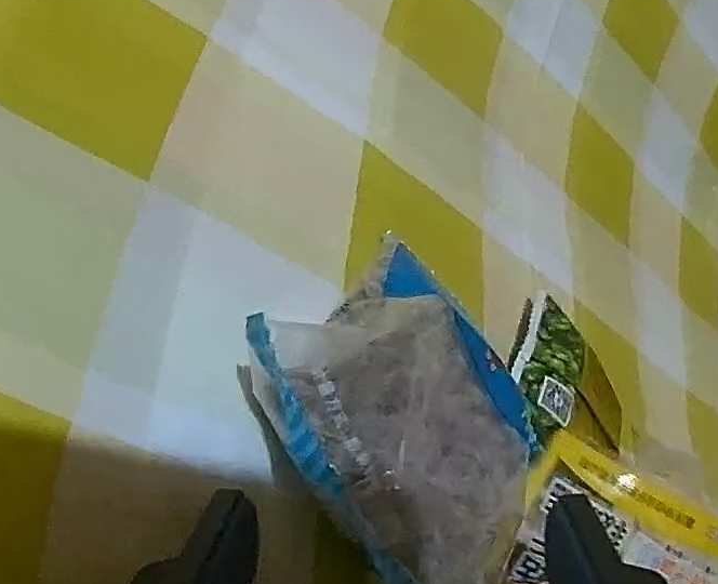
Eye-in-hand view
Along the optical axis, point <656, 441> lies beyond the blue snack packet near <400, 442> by 13.6 centimetres.
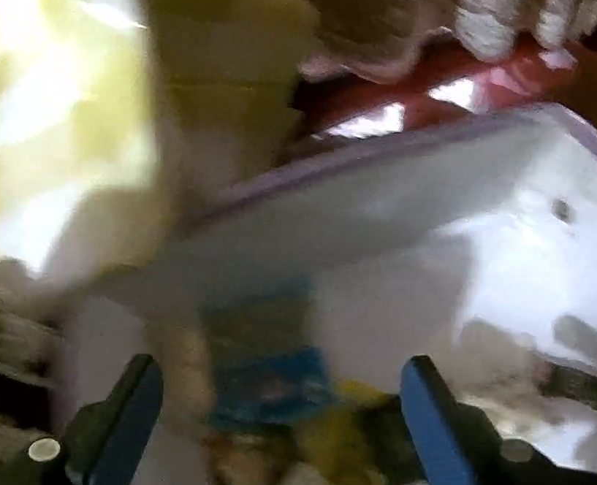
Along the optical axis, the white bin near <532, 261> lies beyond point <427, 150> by 7.4 centimetres.
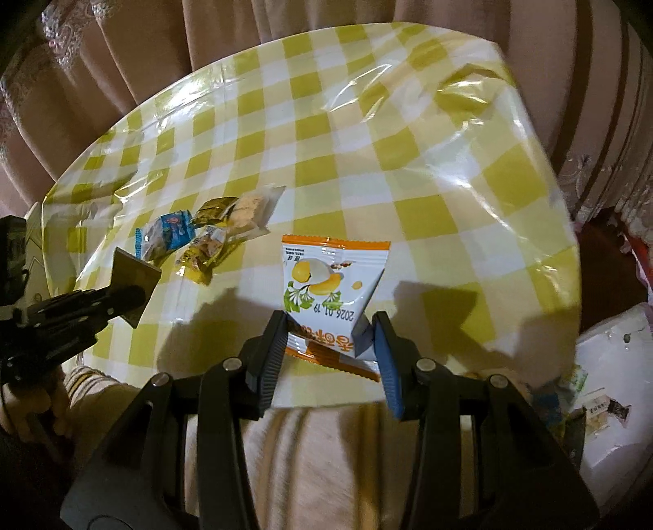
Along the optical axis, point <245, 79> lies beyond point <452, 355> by 23.9 centimetres.
